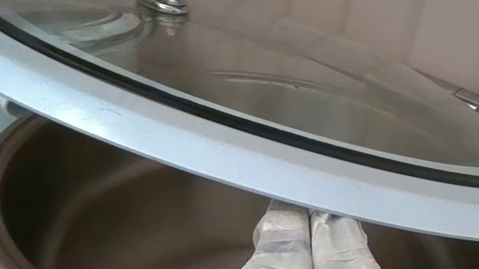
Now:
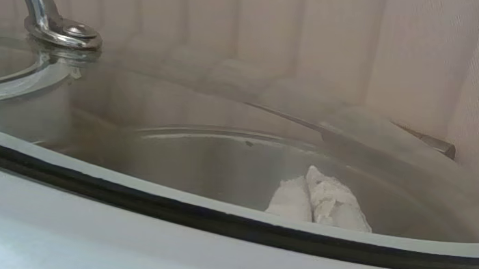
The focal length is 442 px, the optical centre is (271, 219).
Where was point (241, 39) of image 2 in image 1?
[296, 1]
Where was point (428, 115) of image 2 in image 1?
[468, 72]
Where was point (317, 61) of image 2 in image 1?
[366, 21]
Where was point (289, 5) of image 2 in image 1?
out of view
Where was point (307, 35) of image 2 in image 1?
out of view
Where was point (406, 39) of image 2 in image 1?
out of view
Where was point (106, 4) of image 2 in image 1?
out of view
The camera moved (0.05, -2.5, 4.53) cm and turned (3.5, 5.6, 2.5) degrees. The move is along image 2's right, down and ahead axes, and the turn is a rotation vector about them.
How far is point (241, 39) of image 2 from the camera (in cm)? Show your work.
Match in image 1: (296, 1)
Lens distortion: small
Corrected for the turn = (296, 1) rotated by (-3.5, -5.6, -2.5) degrees = (244, 34)
Disparity in y = 34 - 39 = -5 px, too small to triangulate
Depth ~ 44.9 cm
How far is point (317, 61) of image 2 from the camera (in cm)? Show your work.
Match in image 1: (366, 21)
Lens distortion: small
Corrected for the turn = (366, 21) rotated by (-3.5, -5.6, -2.5) degrees = (312, 52)
Disparity in y = 52 - 61 = -9 px, too small to triangulate
Depth ~ 40.0 cm
